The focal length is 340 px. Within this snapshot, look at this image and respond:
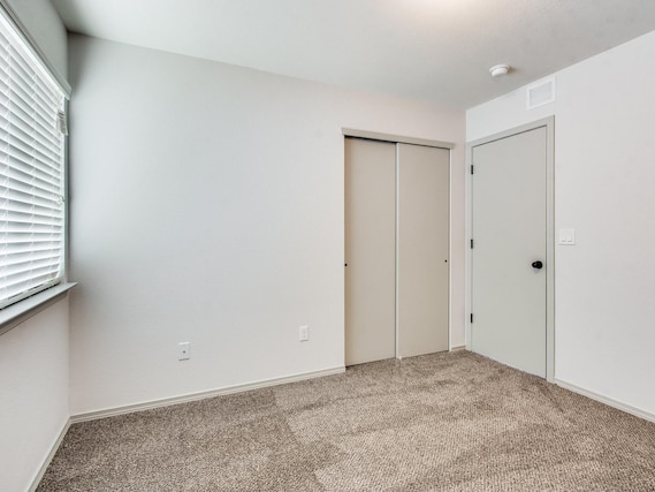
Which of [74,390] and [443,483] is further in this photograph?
[74,390]

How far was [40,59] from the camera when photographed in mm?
1711

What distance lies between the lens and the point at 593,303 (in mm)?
2461

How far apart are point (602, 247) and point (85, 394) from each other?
3.67m

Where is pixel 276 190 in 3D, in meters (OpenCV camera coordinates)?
(-0.40, -0.44, 2.71)

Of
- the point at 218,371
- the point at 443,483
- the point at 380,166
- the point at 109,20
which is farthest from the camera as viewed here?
the point at 380,166

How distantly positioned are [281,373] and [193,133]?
1.96 meters

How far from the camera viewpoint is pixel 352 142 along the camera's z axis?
3084 millimetres

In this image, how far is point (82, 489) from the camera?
162 centimetres

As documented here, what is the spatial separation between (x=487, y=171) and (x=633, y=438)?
2302 mm

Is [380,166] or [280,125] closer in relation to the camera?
[280,125]

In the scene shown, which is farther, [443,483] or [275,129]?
[275,129]

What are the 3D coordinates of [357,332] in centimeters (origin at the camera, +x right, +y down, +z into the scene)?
(28, 80, 315)

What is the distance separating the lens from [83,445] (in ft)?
6.40

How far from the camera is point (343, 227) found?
2975 mm

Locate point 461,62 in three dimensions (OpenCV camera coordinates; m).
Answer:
(1.02, -1.39, 2.56)

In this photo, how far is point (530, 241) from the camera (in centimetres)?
290

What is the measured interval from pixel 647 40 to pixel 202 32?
287 centimetres

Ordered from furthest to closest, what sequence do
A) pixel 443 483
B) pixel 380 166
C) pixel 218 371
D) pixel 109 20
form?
pixel 380 166 > pixel 218 371 > pixel 109 20 > pixel 443 483

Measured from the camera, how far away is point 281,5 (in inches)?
75.5

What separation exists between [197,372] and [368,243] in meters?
1.78

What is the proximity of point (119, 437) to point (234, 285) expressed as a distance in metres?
1.14

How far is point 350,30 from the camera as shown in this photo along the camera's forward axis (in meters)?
2.15
